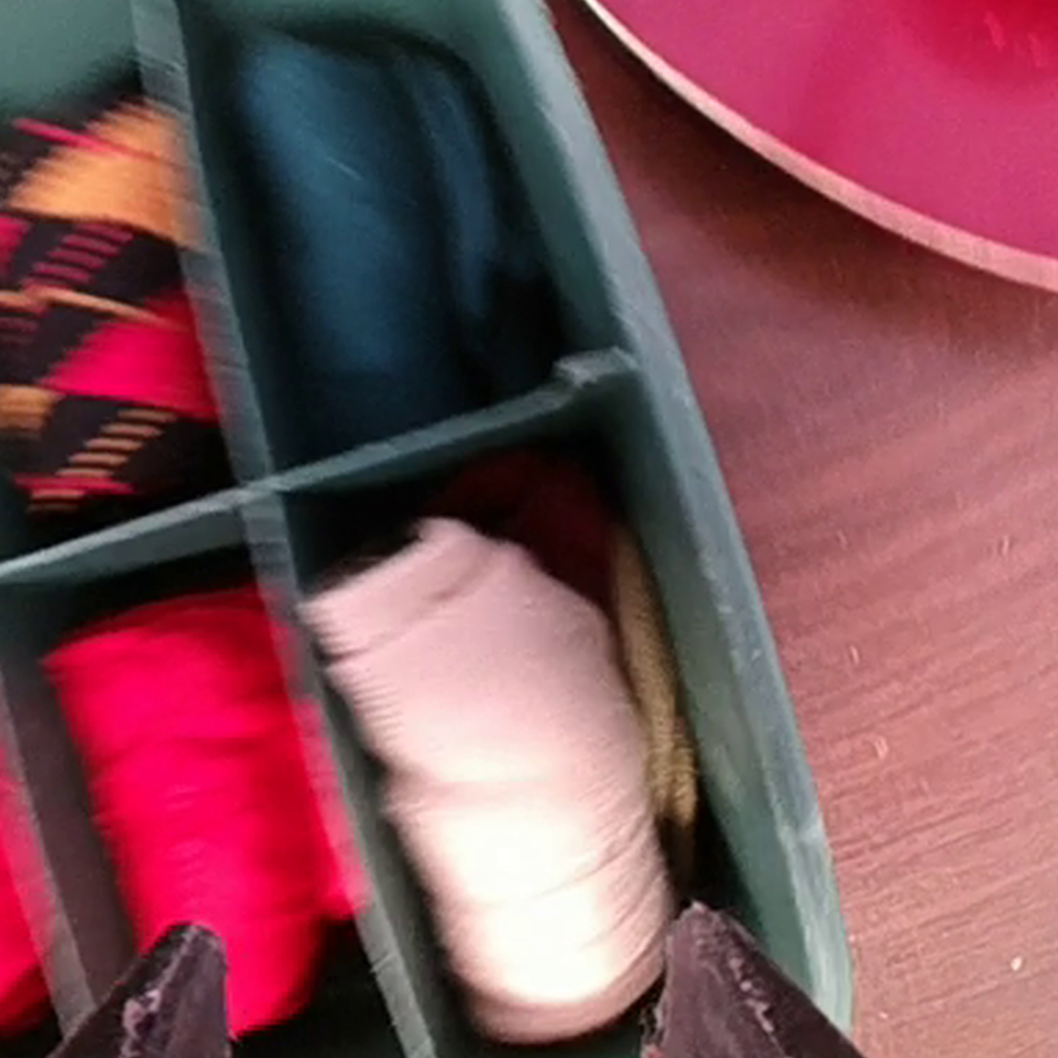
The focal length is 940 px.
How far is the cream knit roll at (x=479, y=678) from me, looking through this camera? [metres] It's roughly 0.140 m from the lens.
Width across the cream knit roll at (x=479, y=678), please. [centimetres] Something like 4.1 cm.
